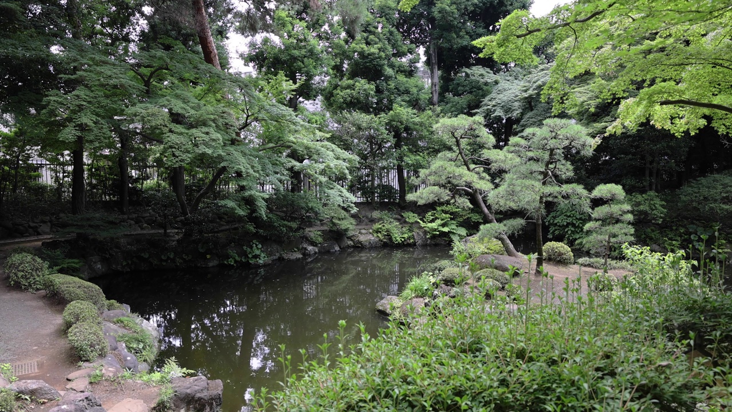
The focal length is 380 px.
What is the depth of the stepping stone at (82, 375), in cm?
347.9
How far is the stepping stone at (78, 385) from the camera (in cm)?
330.3
